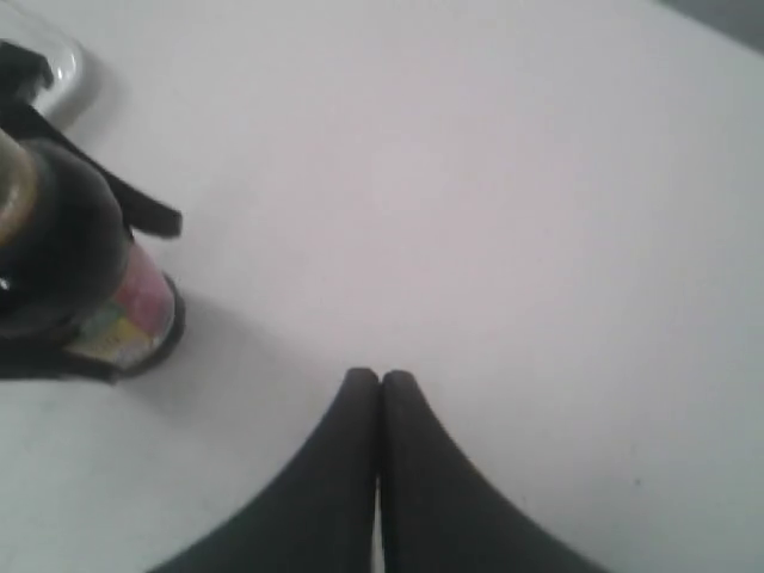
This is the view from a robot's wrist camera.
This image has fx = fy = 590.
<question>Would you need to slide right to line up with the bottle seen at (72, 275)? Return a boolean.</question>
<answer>False</answer>
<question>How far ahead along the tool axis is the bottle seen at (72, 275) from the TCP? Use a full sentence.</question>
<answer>In the gripper's forward direction, the gap from the tips to the bottle seen at (72, 275) measures 6 cm.</answer>
